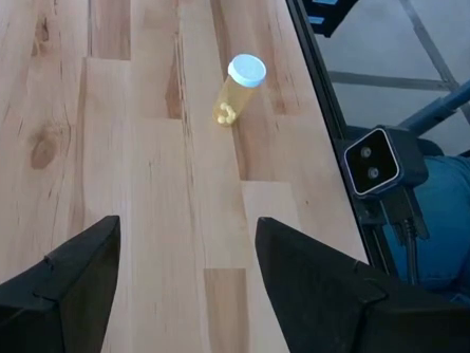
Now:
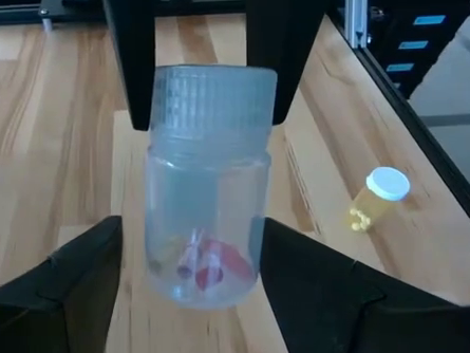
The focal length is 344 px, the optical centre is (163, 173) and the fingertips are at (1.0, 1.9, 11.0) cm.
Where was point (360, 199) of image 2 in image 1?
[226, 90]
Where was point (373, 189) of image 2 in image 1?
[232, 75]
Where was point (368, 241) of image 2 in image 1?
[229, 135]
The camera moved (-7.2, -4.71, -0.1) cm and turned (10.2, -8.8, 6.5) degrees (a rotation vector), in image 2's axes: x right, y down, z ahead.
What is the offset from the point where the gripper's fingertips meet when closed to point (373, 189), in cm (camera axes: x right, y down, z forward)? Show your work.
Match in image 1: (232, 75)
Lens distortion: small
Without the rotation = (232, 75) rotated by (-10.2, 8.8, -6.5) degrees = (277, 126)
Shift in x = 277 − 373 = -96 px
Pixels from centre = 277 − 163 = 114 px
Depth = (focal length × move right − pixels from centre × move ahead) ÷ shift = (344 × (-7.2) − 114 × (-0.1)) ÷ (-96) = (-2476.8 − (-11.4)) ÷ (-96) = -2465.4 ÷ (-96) = 25.7 cm
Right of the camera ≈ 15.9 cm
Down from the camera ≈ 1.2 cm
Offset = (right, down, depth) − fingertips = (15.9, 1.2, 25.7) − (1.0, 1.9, 11.0) = (14.9, -0.7, 14.7) cm
Between the fingers? no
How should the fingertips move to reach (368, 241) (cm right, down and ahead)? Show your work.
Match in image 1: (229, 135)
Lens distortion: small
Without the rotation = (229, 135) rotated by (-10.2, 8.8, -6.5) degrees = (284, 186)
Shift in x = 284 − 368 = -84 px
Pixels from centre = 284 − 163 = 121 px
Depth = (focal length × move right − pixels from centre × move ahead) ÷ shift = (344 × (-7.2) − 121 × (-0.1)) ÷ (-84) = (-2476.8 − (-12.1)) ÷ (-84) = -2464.7 ÷ (-84) = 29.3 cm
Right of the camera ≈ 17.6 cm
Down from the camera ≈ 5.8 cm
Offset = (right, down, depth) − fingertips = (17.6, 5.8, 29.3) − (1.0, 1.9, 11.0) = (16.6, 3.9, 18.3) cm
Between the fingers? no
